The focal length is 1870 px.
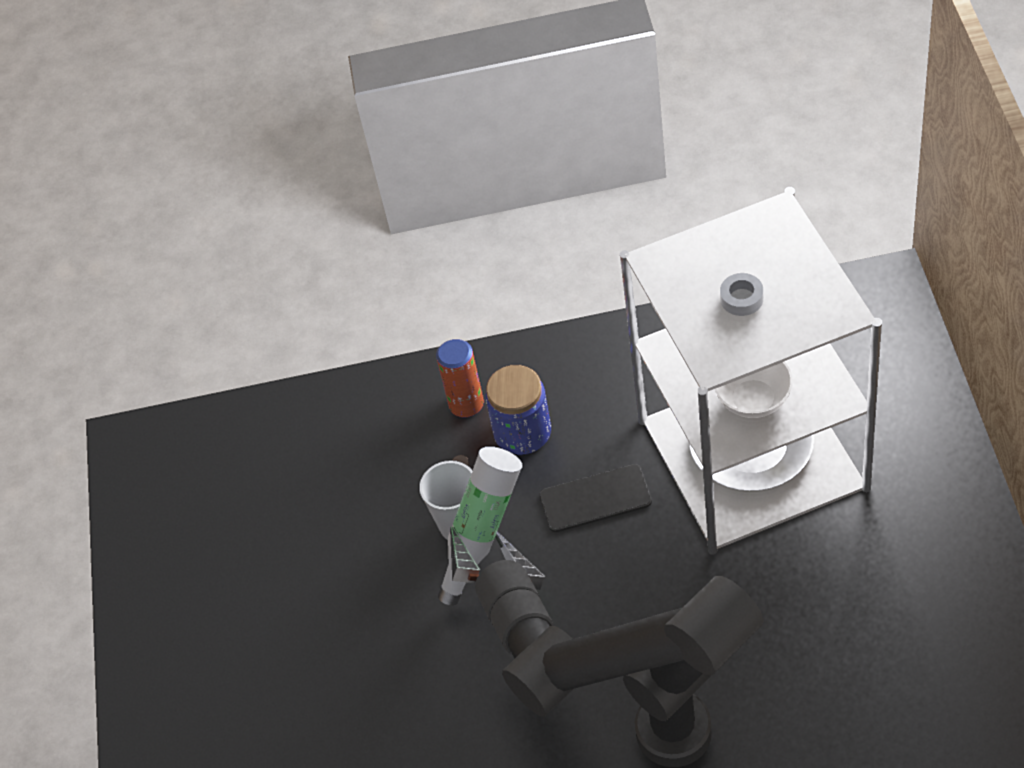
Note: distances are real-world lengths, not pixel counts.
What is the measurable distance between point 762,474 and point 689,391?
20.8 centimetres

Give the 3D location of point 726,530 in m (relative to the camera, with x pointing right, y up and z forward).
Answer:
(0.303, -0.207, 2.640)

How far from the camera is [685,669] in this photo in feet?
7.190

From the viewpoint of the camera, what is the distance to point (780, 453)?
8.857 feet

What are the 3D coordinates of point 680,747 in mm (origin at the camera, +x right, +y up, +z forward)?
(219, -472, 2427)

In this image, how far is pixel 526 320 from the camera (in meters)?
4.013

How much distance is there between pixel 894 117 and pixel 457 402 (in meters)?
1.837

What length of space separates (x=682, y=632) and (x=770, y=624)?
51.3cm

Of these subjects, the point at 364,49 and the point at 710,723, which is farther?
the point at 364,49

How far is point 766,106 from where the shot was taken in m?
4.293

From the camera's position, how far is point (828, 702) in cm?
247.7

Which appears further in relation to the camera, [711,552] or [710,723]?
[711,552]

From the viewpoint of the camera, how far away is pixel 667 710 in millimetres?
2305

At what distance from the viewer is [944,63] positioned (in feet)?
8.236

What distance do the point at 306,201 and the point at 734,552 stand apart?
1.954 m

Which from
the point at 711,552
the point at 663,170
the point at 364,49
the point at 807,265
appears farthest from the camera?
the point at 364,49

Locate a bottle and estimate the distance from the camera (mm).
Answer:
(481, 511), 2512 mm

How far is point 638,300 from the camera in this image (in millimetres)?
4009
